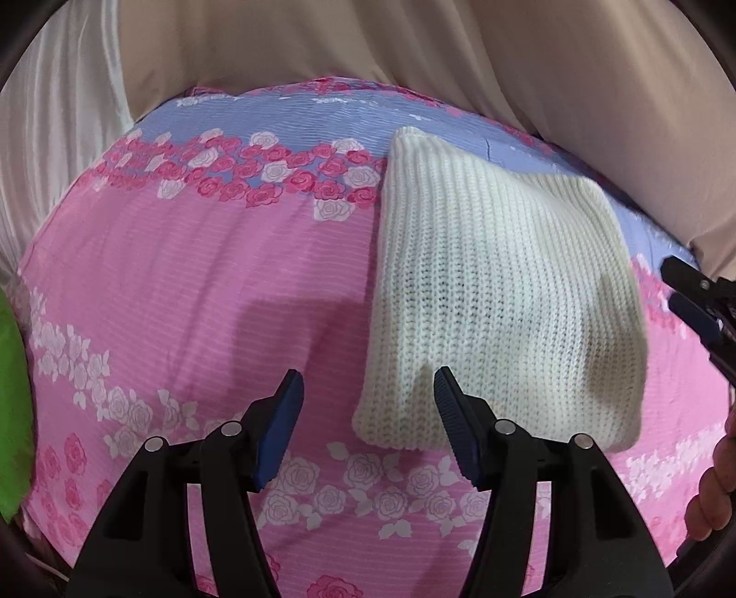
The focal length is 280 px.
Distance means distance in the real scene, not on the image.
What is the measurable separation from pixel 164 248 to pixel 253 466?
23.4cm

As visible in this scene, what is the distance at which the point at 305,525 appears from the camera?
5.37 inches

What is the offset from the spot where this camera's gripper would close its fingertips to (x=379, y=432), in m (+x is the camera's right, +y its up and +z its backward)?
(0.008, -0.035, -0.012)

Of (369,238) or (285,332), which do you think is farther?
(369,238)

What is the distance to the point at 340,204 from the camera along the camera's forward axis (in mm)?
251

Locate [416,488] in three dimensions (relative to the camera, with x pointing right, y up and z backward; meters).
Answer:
(0.033, -0.120, -0.153)

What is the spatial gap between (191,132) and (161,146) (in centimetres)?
4.9

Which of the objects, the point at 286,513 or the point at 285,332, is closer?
the point at 286,513

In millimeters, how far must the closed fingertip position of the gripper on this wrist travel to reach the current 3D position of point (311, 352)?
67

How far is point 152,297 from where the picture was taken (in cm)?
19.1

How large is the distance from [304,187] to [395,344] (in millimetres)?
184

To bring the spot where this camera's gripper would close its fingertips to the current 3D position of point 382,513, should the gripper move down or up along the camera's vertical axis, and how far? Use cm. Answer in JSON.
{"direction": "down", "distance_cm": 9.9}

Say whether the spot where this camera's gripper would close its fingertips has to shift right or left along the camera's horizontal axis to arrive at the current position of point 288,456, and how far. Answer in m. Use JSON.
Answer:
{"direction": "left", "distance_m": 0.048}

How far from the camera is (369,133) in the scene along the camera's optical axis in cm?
31.5

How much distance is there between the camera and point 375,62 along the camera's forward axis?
0.388m

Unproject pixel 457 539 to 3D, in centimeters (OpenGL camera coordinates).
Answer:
(6.3, -16.0, -13.5)

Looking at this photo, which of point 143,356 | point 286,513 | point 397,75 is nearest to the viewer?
point 286,513

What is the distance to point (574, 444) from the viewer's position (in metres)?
0.061

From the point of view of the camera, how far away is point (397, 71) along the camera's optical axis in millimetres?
394

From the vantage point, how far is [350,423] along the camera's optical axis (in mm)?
170

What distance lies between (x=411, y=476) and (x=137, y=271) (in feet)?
0.922

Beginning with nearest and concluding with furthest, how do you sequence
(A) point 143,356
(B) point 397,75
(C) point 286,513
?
(C) point 286,513 → (A) point 143,356 → (B) point 397,75

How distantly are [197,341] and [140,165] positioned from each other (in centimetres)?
29.7

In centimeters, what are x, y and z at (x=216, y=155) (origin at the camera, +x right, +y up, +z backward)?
(-17.7, 17.6, -27.4)

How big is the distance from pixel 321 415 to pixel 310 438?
0.017 meters

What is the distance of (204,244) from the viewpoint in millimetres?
218
